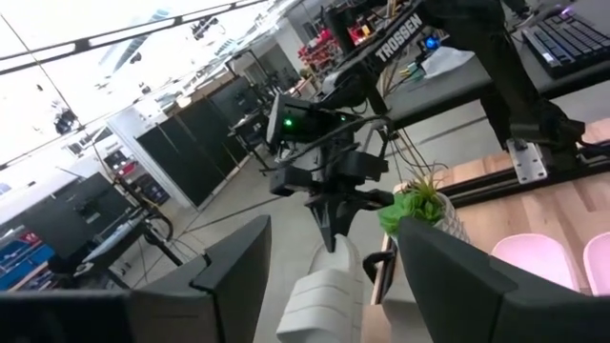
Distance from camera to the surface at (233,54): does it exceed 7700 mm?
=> no
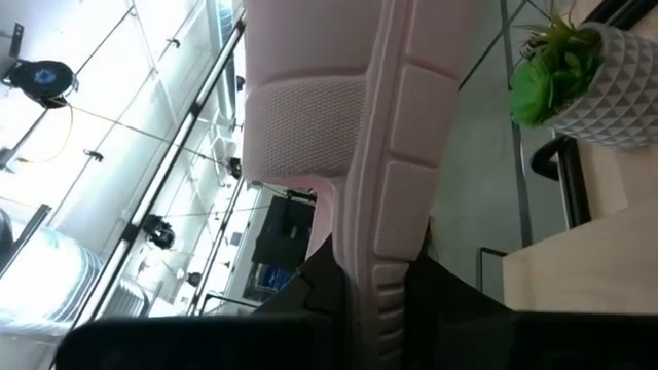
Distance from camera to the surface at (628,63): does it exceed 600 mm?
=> no
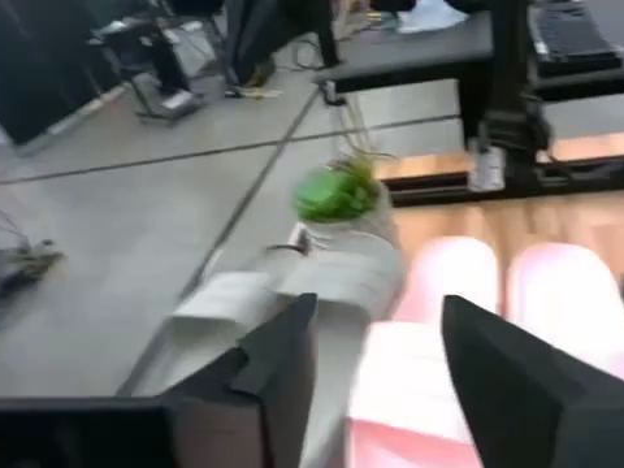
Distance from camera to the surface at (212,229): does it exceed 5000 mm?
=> no
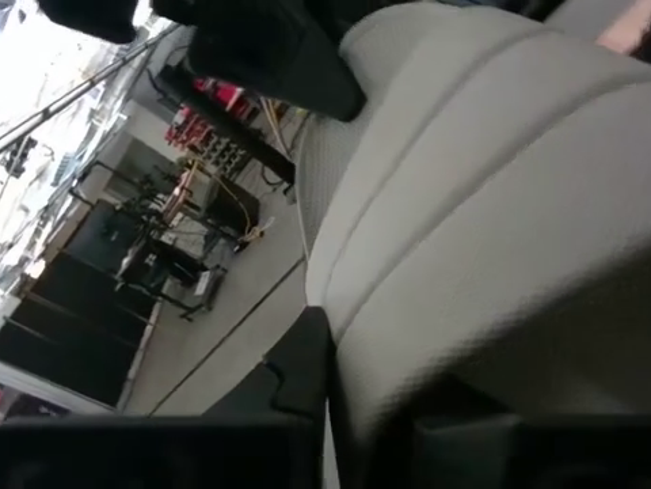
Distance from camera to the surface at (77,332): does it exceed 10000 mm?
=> no
